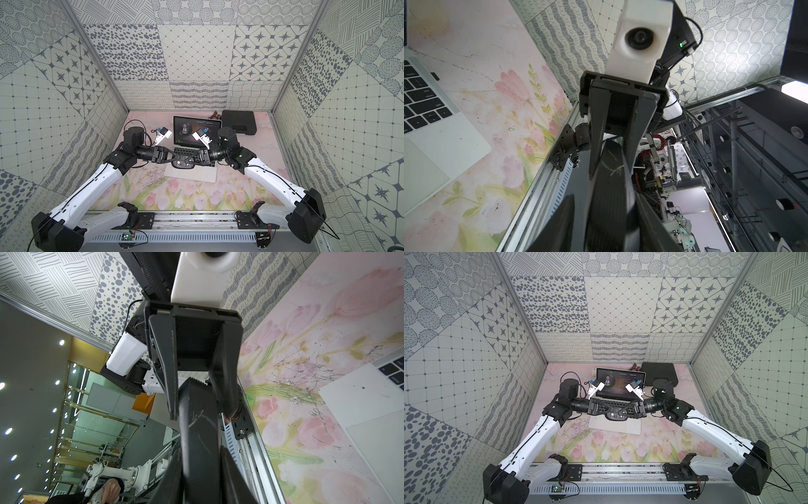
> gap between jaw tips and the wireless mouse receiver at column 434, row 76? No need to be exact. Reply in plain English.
Around 39 centimetres, I'd say.
